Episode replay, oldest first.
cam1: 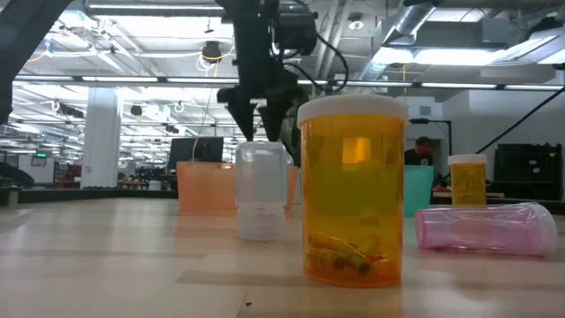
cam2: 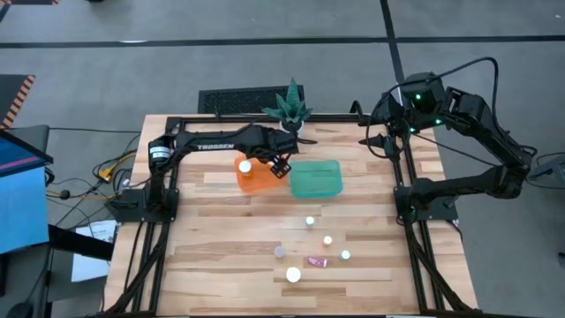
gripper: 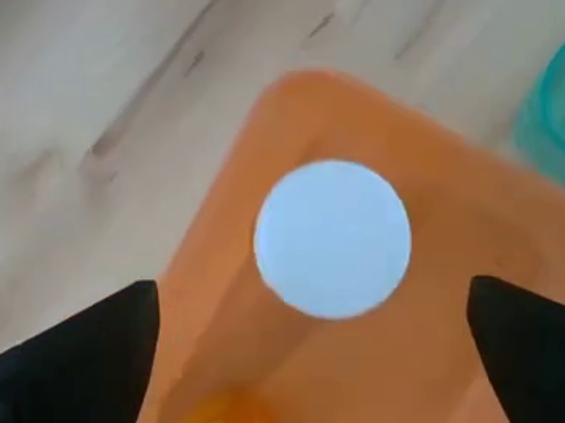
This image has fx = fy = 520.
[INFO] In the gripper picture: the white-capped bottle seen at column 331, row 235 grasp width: 4.5cm
